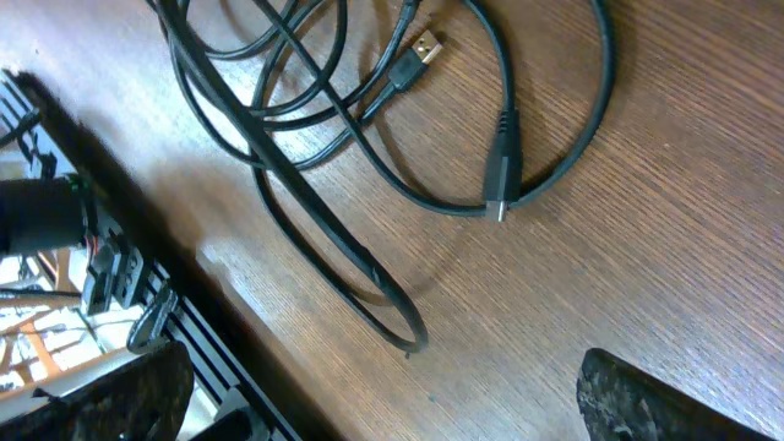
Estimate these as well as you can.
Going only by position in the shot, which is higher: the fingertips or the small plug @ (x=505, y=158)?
the small plug @ (x=505, y=158)

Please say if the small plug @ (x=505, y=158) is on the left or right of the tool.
right

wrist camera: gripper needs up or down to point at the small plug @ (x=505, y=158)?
up

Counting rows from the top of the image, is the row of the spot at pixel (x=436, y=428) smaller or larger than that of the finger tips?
larger

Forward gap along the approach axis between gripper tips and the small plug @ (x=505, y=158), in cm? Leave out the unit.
10.5

